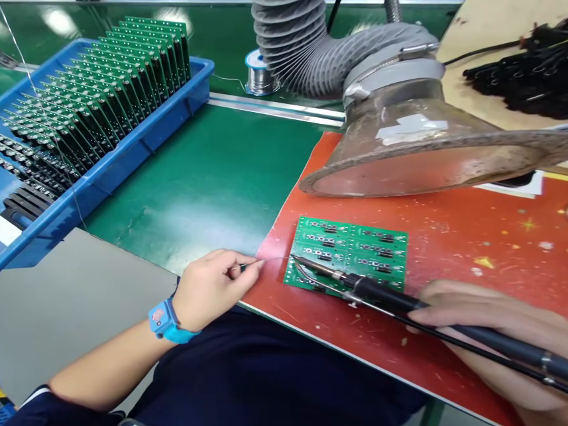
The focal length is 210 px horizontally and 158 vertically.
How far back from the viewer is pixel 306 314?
0.27 metres

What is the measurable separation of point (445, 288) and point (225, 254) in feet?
0.60

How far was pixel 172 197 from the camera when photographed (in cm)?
30.1

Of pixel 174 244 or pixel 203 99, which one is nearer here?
pixel 174 244

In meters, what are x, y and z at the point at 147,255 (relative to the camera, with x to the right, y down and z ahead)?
(-0.195, 0.085, 0.257)

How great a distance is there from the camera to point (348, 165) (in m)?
0.20

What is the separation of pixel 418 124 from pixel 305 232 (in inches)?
6.46

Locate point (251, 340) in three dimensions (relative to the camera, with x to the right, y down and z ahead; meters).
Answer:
(-0.045, 0.242, 0.293)

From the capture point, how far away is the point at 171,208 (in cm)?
29.3

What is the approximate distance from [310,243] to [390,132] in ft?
0.53

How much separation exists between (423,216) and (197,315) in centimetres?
32.2

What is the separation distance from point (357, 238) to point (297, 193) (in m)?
0.11

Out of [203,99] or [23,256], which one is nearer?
[23,256]

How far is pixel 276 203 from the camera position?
0.32m

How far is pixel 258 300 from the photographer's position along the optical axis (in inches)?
10.48

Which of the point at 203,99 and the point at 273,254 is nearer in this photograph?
the point at 273,254

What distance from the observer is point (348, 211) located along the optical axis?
0.33 meters

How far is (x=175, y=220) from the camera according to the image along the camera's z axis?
0.29 m

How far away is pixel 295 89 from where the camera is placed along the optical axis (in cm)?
33.0

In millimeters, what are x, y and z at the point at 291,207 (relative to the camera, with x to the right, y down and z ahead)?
(8, -11, 322)

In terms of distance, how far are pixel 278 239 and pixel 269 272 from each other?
5.9 cm
